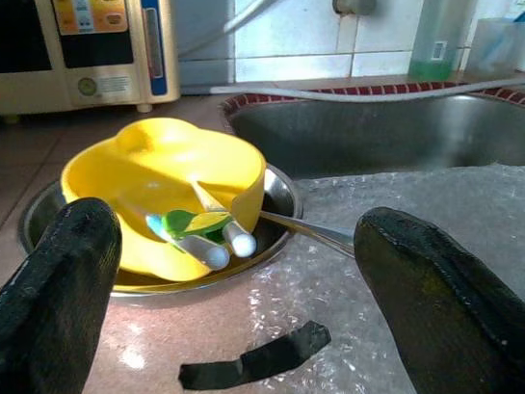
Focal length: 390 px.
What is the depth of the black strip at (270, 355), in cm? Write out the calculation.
Actual span ~ 6.3 cm
Edge pixels: (182, 386), (330, 335)
Apparent span = sqrt((330 - 182)**2 + (386 - 335)**2) = 157 px
Distance from the camera = focal length * actual span / apparent span = 390 * 6.3 / 157 = 15.6 cm
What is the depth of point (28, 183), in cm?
31.5
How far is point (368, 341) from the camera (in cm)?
15.3
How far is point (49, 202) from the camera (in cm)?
23.6
